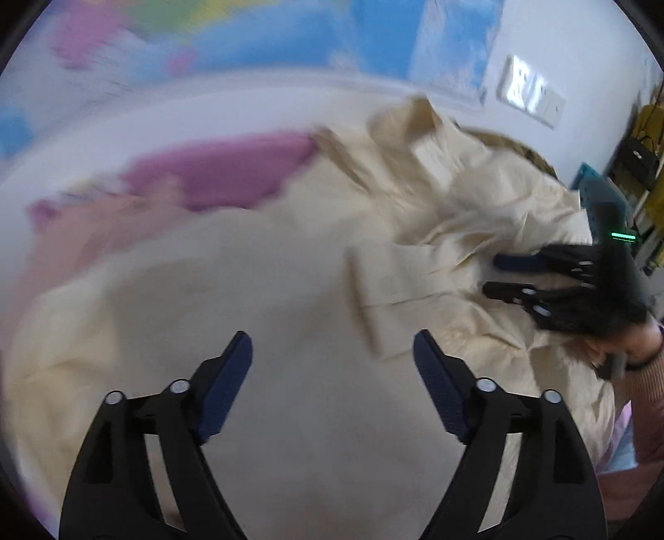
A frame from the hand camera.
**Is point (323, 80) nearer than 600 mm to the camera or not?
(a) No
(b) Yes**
(b)

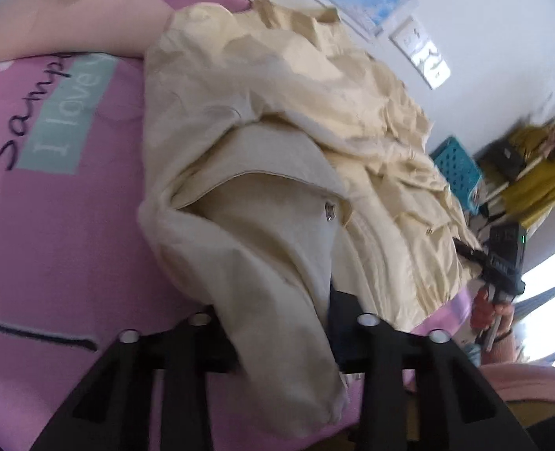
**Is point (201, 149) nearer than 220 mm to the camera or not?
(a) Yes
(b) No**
(a)

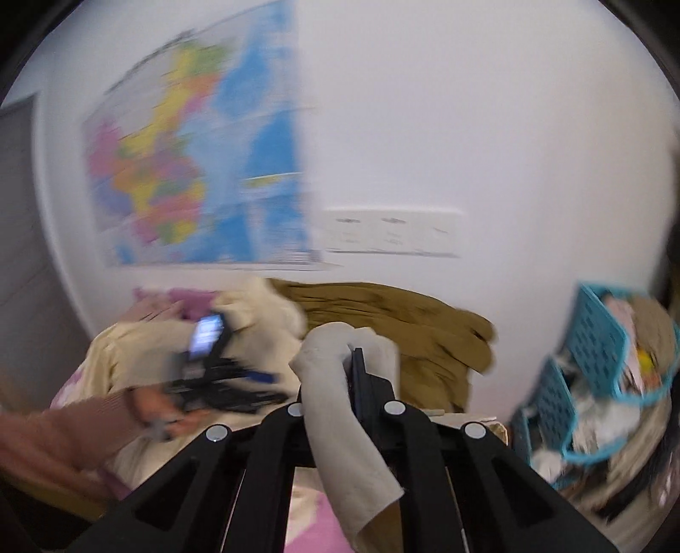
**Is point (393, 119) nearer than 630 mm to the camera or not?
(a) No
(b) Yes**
(b)

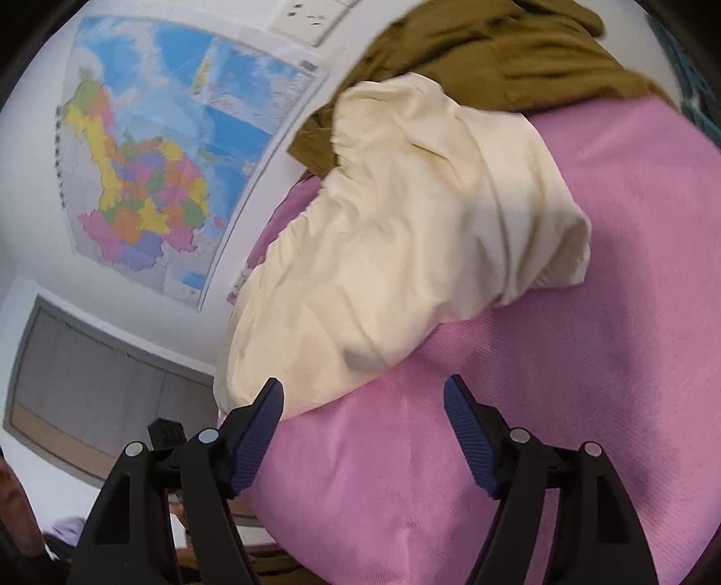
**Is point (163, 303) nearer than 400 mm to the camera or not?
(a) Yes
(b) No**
(b)

